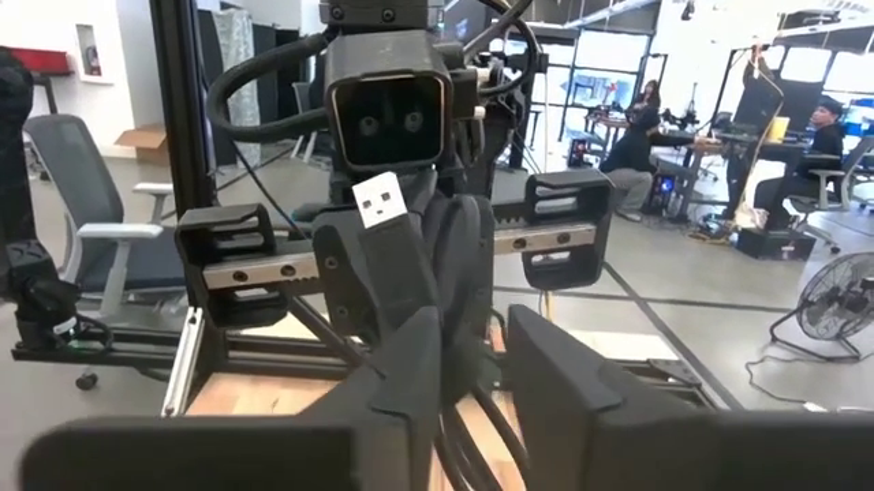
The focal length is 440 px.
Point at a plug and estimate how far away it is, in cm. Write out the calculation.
Position in the image: (377, 192)
Endpoints: (358, 207), (400, 190)
Apparent span = sqrt((400 - 358)^2 + (207 - 190)^2) = 45 px
True span: about 1.6 cm
Depth = focal length * true span / apparent span = 440 * 1.6 / 45 = 15.6 cm
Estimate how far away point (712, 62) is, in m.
4.48
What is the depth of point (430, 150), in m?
0.18
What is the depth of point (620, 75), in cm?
472.3
